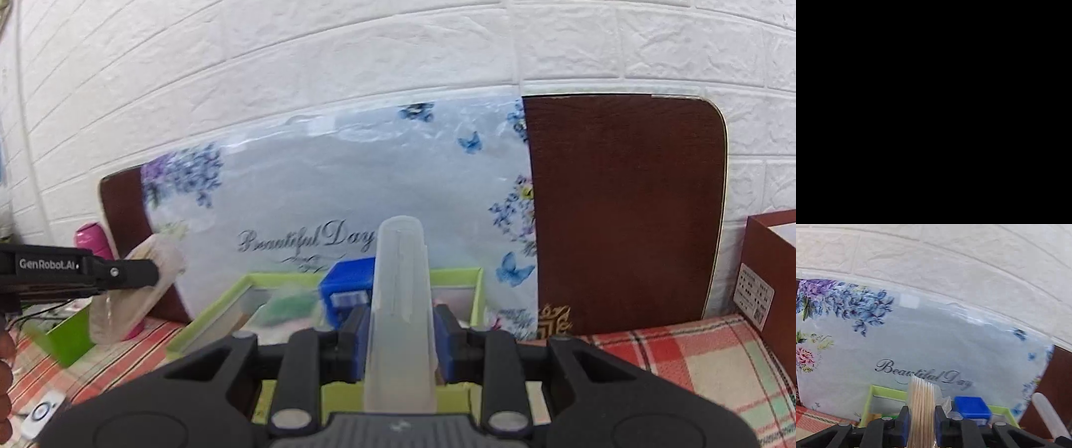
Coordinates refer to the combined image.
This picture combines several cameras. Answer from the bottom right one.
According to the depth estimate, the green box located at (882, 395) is 33.7 centimeters from the camera.
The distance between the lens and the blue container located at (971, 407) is 29.5 centimeters.
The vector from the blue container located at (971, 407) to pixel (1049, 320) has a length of 23.9 centimeters.
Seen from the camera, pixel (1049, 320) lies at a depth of 35.4 centimeters.
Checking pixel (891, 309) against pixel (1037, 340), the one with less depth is pixel (891, 309).
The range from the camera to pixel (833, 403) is 33.4 centimeters.
